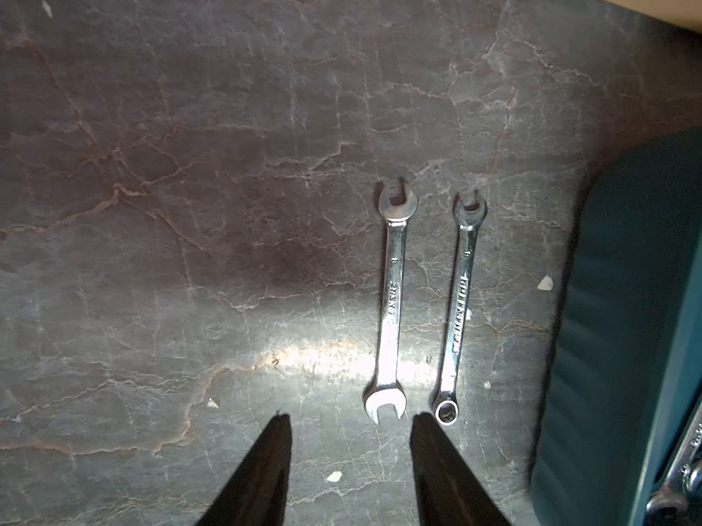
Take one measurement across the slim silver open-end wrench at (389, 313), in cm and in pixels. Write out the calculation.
Actual size ≈ 10.1 cm
Endpoints: (384, 404), (396, 205)
Size in the image = √((396 − 384)² + (404 − 205)²) = 199 px
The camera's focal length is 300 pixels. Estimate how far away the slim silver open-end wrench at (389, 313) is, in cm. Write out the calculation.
Depth = focal length × actual size / size in the image = 300 × 10.1 / 199 = 15.2 cm
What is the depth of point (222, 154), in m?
0.140
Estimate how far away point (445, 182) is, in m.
0.152
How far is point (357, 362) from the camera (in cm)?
16.3
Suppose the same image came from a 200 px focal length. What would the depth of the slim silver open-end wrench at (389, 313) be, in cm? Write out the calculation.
Depth = focal length × actual size / size in the image = 200 × 10.1 / 199 = 10.2 cm
